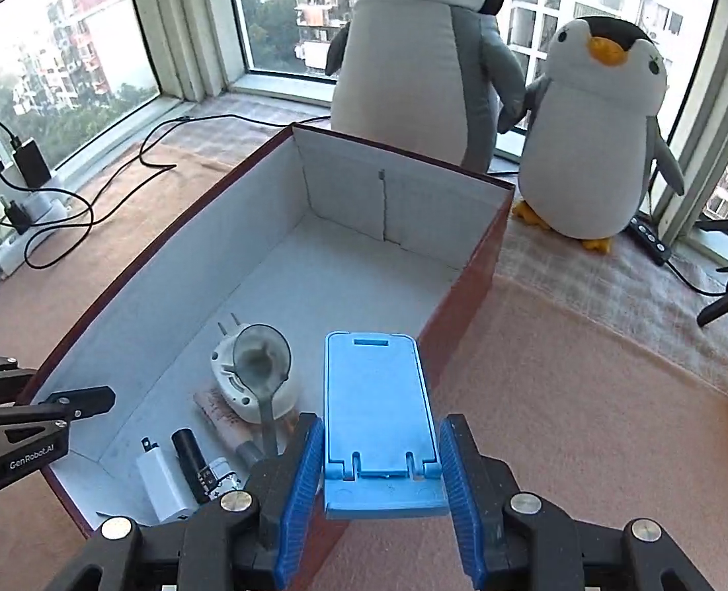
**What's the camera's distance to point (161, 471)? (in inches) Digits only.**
8.5

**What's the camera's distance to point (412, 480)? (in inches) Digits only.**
4.2

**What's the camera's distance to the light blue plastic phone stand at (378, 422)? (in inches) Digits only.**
4.7

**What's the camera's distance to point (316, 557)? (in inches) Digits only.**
7.4

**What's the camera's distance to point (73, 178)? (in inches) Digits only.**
19.5

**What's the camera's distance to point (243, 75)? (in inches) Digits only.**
24.4

